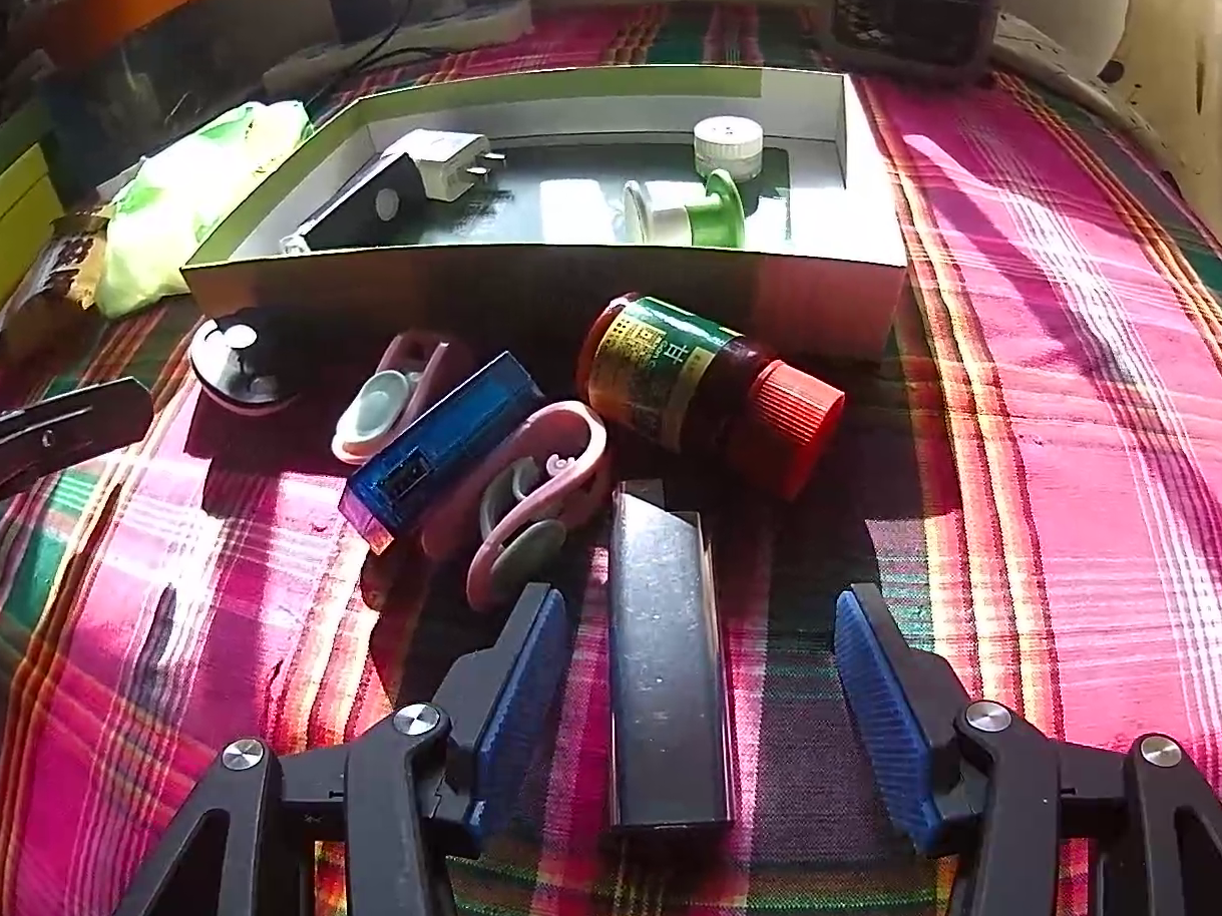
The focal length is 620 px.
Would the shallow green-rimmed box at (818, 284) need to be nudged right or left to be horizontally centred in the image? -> Left
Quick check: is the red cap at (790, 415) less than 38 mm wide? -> Yes
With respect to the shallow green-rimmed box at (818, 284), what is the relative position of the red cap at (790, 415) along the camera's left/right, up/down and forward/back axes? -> 12 mm to the left / 35 mm down / 27 mm back
